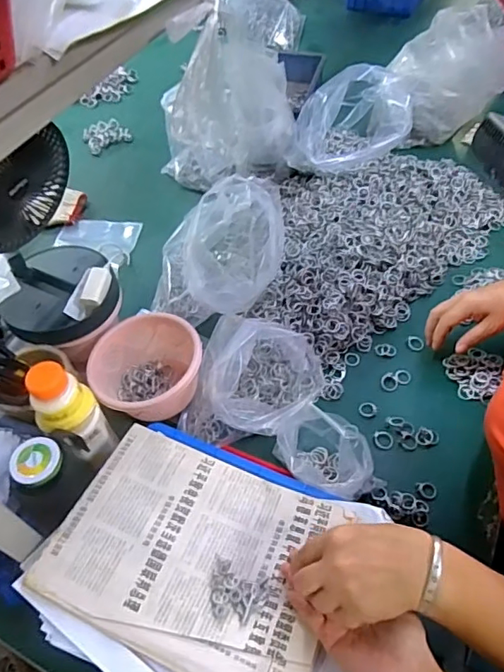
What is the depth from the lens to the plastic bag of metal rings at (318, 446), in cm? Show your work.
Edges: (276, 434), (374, 478)
Real size across the line of sight ≈ 12.7 cm
Size in the image = √((374 − 276)² + (478 − 434)²) = 107 px
Focal length ≈ 530 px
Depth = focal length × real size / size in the image = 530 × 12.7 / 107 = 62.9 cm
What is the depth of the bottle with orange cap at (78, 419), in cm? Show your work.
Edges: (25, 376), (115, 448)
Real size across the line of sight ≈ 13.1 cm
Size in the image = √((115 − 25)² + (448 − 376)²) = 115 px
Depth = focal length × real size / size in the image = 530 × 13.1 / 115 = 60.4 cm
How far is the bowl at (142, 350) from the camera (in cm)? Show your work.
Edges: (86, 367), (200, 367)
Real size across the line of sight ≈ 15.5 cm
Size in the image = 200 − 86 = 114 px
Depth = focal length × real size / size in the image = 530 × 15.5 / 114 = 72.1 cm
